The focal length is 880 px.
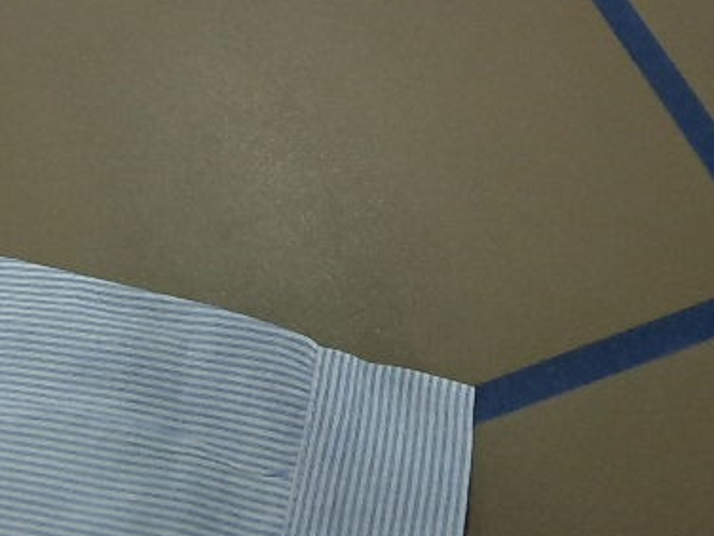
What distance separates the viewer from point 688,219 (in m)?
0.26

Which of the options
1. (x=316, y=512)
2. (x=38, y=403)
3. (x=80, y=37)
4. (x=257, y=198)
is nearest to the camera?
(x=316, y=512)

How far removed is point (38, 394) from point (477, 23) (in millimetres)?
183

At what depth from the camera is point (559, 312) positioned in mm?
250

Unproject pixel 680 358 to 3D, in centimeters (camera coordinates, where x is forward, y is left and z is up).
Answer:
(24.2, -8.4, -2.4)

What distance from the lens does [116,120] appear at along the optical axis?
0.960ft

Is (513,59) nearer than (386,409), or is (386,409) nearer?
(386,409)

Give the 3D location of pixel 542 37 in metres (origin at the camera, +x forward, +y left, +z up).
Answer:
(0.290, -0.059, 0.074)

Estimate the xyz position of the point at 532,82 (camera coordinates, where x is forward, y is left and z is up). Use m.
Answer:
(0.283, -0.055, 0.058)

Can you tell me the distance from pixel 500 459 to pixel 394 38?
14.3 centimetres

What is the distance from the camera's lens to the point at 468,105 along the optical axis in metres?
0.28

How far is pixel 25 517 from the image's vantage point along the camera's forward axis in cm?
23.6

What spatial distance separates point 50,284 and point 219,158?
0.07 m

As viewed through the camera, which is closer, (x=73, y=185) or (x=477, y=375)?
(x=477, y=375)

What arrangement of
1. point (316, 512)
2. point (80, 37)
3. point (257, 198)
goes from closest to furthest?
point (316, 512) < point (257, 198) < point (80, 37)

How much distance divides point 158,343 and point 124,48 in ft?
0.38

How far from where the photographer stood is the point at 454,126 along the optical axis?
0.915 ft

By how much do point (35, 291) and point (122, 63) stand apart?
0.295 feet

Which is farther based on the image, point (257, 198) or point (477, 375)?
point (257, 198)

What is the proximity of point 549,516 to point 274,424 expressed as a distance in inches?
2.93

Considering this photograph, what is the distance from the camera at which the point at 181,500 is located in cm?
23.5

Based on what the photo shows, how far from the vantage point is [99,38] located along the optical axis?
1.015 feet

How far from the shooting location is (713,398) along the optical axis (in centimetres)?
23.7
